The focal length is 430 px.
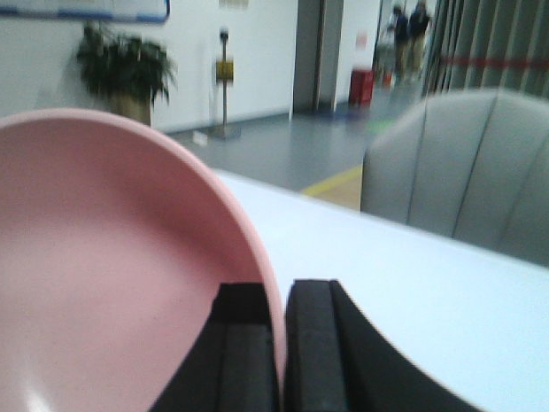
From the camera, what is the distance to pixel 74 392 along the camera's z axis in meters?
0.159

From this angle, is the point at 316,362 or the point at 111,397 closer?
the point at 316,362

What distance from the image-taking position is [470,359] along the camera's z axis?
16.82 inches

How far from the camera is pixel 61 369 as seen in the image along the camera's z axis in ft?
0.527

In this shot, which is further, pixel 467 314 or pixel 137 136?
pixel 467 314

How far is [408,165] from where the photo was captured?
42.87 inches

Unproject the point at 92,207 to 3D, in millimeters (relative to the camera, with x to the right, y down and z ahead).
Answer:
(-64, 1, 154)

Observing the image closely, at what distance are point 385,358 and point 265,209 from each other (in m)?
0.654

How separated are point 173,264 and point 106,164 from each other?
4.3cm

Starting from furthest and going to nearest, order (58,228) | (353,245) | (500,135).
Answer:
(500,135), (353,245), (58,228)

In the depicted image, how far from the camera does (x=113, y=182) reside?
0.476 feet

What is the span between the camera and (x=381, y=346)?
0.084 m

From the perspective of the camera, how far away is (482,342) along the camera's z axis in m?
0.450

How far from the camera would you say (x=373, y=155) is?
1078mm

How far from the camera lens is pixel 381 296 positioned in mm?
517

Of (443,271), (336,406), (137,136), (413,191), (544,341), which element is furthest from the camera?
(413,191)

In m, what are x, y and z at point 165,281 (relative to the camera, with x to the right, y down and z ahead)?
(-0.040, 0.028, 0.160)

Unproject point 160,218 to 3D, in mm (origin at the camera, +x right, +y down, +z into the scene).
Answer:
(-40, 4, 153)

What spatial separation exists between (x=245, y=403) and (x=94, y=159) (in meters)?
0.095

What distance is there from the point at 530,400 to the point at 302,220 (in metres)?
0.392

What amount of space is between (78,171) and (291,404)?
10.1cm

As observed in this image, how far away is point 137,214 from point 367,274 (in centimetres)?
44.8

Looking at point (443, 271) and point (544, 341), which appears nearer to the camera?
point (544, 341)
